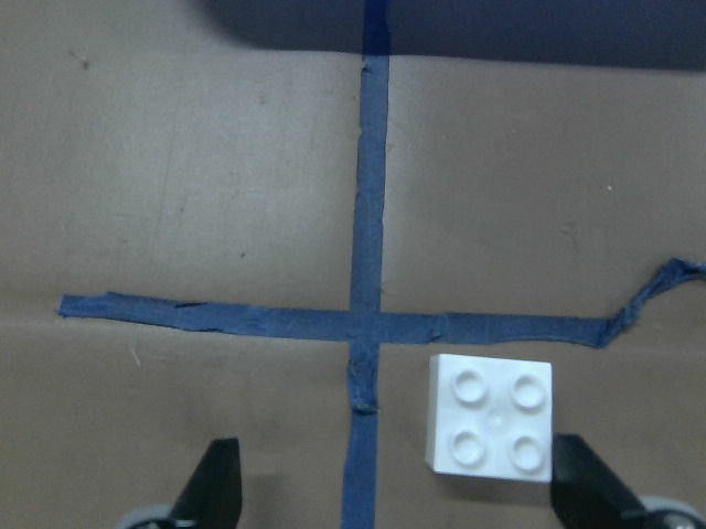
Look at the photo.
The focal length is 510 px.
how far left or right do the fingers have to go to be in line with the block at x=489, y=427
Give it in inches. 1.0 inches to the right, approximately.
